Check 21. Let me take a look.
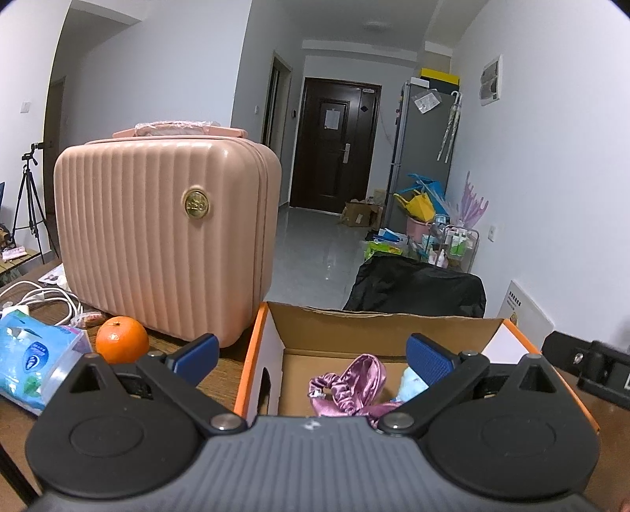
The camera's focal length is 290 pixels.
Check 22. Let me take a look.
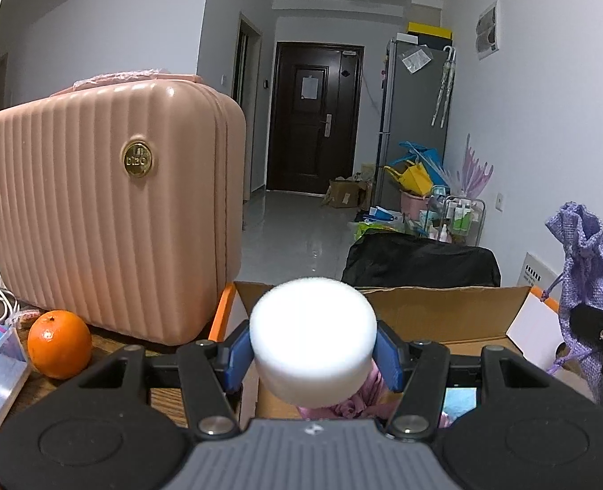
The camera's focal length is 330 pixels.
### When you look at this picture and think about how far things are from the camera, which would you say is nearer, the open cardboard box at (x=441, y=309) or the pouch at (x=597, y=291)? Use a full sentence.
In this photo, of the open cardboard box at (x=441, y=309) and the pouch at (x=597, y=291), the one closer to the camera is the pouch.

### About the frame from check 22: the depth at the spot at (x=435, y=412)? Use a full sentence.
The depth at the spot at (x=435, y=412) is 0.06 meters.

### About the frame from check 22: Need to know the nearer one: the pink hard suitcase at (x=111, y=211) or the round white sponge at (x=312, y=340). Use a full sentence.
Checking the pink hard suitcase at (x=111, y=211) against the round white sponge at (x=312, y=340), the one with less depth is the round white sponge.

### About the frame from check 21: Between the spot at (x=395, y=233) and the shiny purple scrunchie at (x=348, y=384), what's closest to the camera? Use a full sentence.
Of the spot at (x=395, y=233) and the shiny purple scrunchie at (x=348, y=384), the lower depth value goes to the shiny purple scrunchie at (x=348, y=384).

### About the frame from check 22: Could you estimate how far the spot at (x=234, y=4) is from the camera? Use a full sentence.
From the lens, the spot at (x=234, y=4) is about 2.47 meters away.

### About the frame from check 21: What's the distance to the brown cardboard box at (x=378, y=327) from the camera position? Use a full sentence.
The range from the camera to the brown cardboard box at (x=378, y=327) is 0.34 meters.

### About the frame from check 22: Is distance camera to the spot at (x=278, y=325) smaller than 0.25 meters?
Yes.

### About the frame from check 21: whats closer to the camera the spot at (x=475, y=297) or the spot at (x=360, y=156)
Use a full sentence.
For the spot at (x=475, y=297) versus the spot at (x=360, y=156), closer to the camera is the spot at (x=475, y=297).

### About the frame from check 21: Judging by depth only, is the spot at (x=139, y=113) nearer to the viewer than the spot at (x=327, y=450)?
No.

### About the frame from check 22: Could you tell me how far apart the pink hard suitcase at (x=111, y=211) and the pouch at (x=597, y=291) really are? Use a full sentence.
The straight-line distance between the pink hard suitcase at (x=111, y=211) and the pouch at (x=597, y=291) is 0.34 meters.

